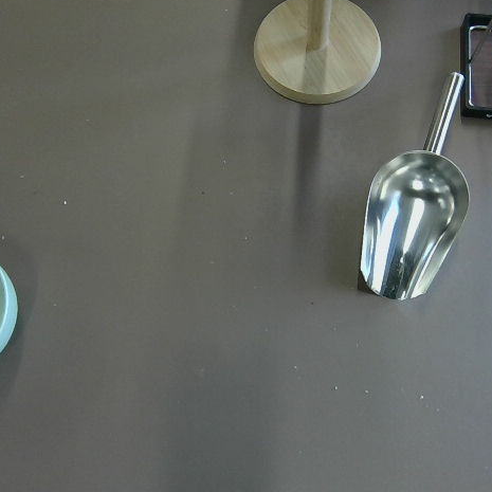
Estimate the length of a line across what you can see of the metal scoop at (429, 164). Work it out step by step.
True size: about 24.8 cm
Endpoints: (386, 296), (460, 73)
Apparent size = sqrt((460 - 386)^2 + (296 - 73)^2) = 235 px
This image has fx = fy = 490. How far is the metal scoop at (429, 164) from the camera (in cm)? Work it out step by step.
Distance = focal length * true size / apparent size = 490 * 24.8 / 235 = 51.7 cm
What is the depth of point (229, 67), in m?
0.585
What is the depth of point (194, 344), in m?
0.485
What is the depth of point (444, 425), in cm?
45.6
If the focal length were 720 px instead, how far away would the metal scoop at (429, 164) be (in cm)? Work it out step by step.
Distance = focal length * true size / apparent size = 720 * 24.8 / 235 = 76.0 cm
